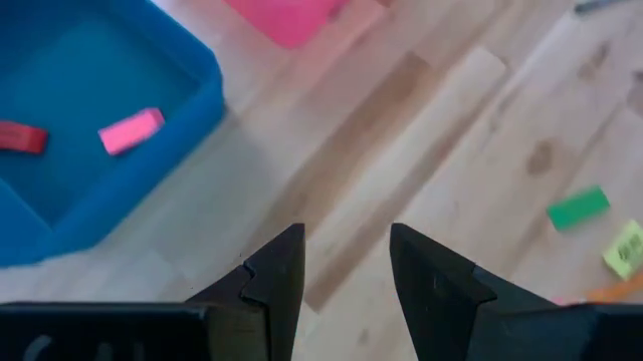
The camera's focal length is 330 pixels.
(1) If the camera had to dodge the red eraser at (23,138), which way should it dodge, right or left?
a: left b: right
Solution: b
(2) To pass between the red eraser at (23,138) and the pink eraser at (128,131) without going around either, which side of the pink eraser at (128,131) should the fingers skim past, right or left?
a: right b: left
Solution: b
